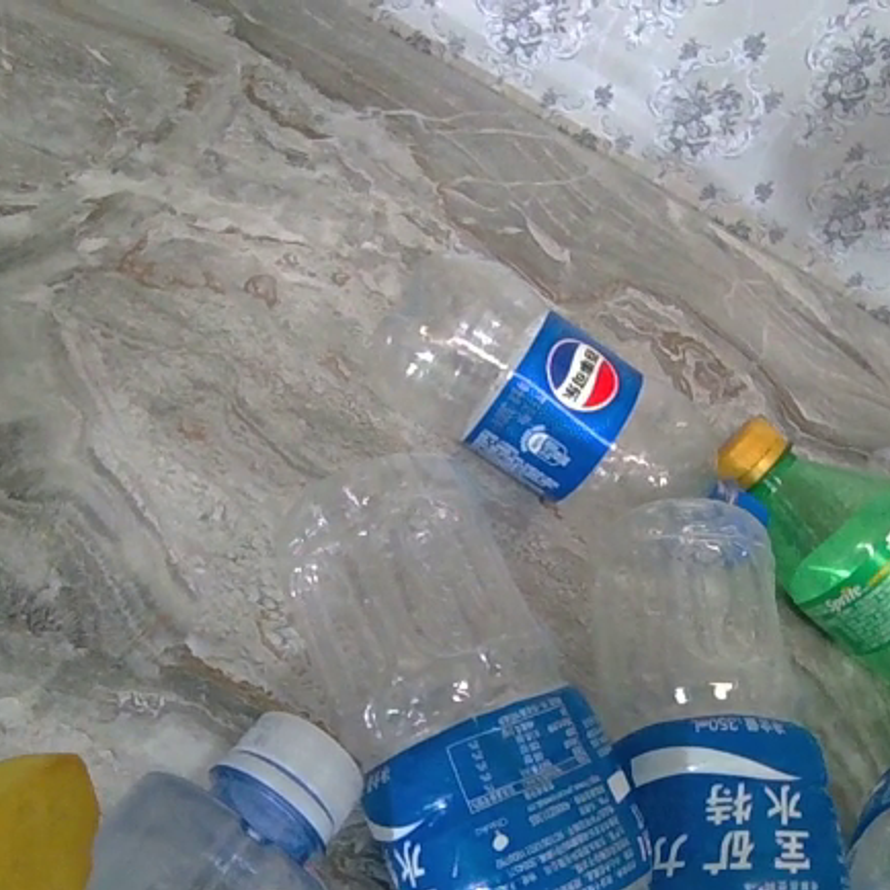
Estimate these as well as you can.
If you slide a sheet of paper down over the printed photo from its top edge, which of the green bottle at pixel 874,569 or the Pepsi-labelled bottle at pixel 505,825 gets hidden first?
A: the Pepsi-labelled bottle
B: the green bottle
B
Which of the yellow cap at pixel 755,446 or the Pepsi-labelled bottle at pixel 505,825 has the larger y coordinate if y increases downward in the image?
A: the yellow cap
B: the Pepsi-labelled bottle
B
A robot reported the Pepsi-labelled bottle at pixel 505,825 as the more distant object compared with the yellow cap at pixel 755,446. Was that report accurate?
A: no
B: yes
A
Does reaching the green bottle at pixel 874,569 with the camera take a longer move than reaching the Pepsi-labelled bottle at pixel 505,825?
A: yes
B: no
A
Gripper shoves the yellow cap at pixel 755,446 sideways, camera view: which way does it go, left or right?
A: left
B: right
B
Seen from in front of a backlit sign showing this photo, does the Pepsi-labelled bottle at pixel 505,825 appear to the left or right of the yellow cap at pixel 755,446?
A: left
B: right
A
